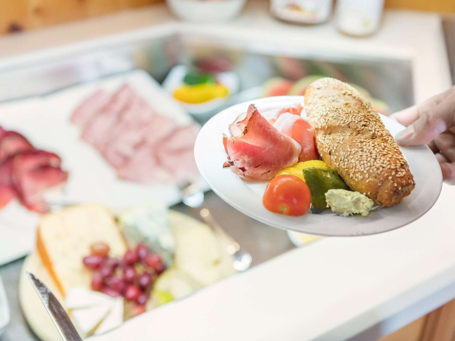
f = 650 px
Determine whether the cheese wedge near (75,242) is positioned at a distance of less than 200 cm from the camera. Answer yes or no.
yes
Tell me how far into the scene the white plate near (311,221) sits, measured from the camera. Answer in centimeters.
around 50.1 cm
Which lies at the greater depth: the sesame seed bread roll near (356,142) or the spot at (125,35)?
the spot at (125,35)
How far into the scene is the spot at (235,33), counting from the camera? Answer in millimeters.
around 981 mm
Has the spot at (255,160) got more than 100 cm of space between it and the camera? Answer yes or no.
no
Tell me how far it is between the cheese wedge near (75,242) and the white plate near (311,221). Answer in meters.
around 0.312 m
